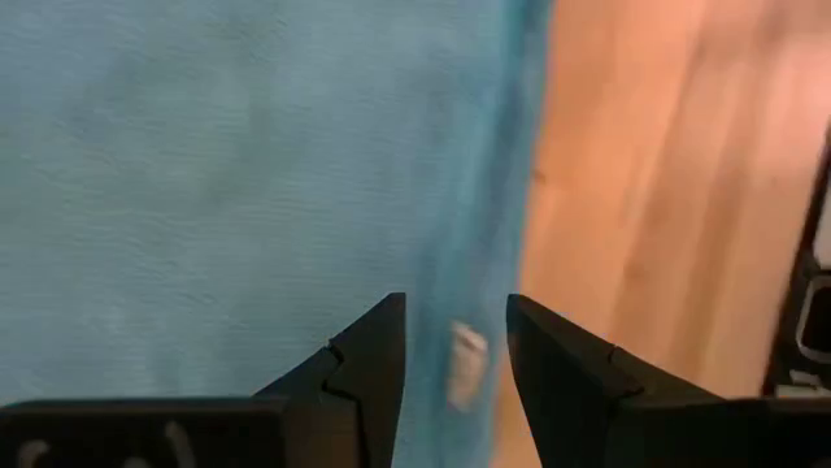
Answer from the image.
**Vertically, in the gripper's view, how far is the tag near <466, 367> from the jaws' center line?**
34 millimeters down

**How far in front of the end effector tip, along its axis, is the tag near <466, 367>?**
approx. 23 millimeters

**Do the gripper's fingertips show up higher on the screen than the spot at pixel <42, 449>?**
yes

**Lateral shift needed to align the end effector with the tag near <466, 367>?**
6 millimeters to the right

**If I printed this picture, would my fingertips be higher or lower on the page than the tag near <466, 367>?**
higher

